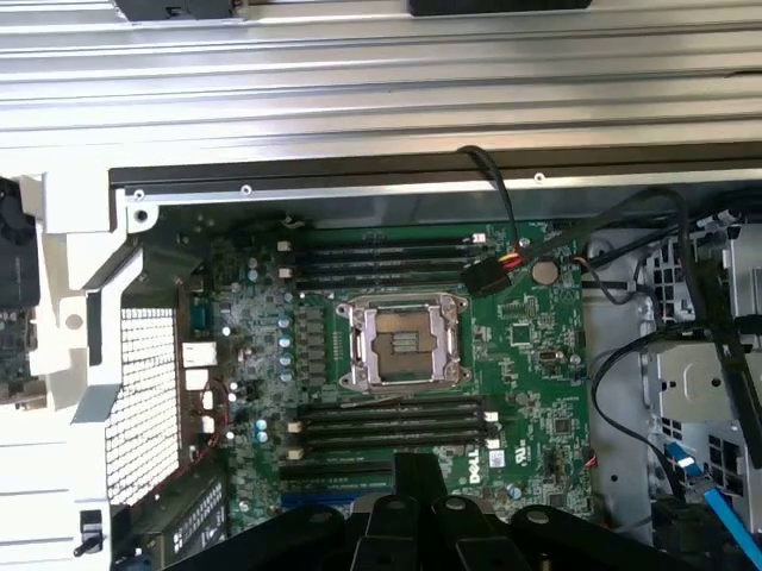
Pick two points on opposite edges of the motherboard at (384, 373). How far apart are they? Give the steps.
True size ≈ 28.4 cm
Edge pixels: (225, 381), (585, 364)
Apparent size = √((585 - 225)² + (381 - 364)²) = 360 px
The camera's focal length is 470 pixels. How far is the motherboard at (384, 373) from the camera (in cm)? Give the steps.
Distance from the camera = focal length · true size / apparent size = 470 · 28.4 / 360 = 37.1 cm
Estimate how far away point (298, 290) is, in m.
0.367
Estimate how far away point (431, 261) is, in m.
0.369
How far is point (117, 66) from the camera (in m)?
0.391
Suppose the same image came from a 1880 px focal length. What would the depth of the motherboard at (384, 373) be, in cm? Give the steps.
Distance from the camera = focal length · true size / apparent size = 1880 · 28.4 / 360 = 148.3 cm
